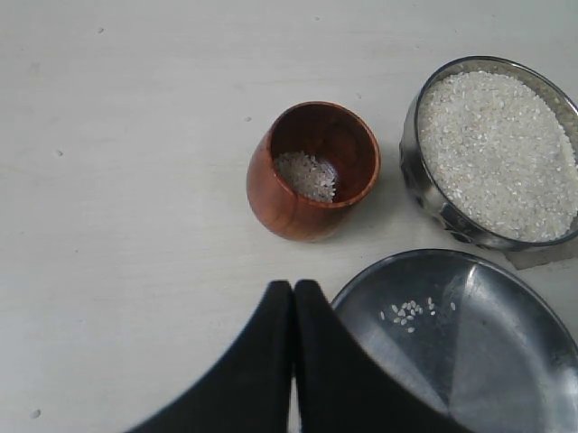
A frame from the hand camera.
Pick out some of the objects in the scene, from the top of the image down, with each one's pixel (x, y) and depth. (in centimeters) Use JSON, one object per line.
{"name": "brown wooden cup", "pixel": [330, 133], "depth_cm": 28.0}
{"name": "white rice", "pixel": [495, 148], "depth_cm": 30.1}
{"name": "white rice", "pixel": [314, 179], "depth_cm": 29.9}
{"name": "metal bowl", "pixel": [419, 180], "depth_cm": 28.0}
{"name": "metal bowl", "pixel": [463, 335], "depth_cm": 30.5}

